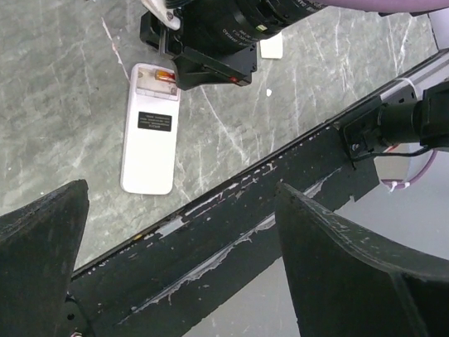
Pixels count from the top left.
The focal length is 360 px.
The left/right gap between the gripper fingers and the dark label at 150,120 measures 41 mm left.
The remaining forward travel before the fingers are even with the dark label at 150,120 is 170 mm.
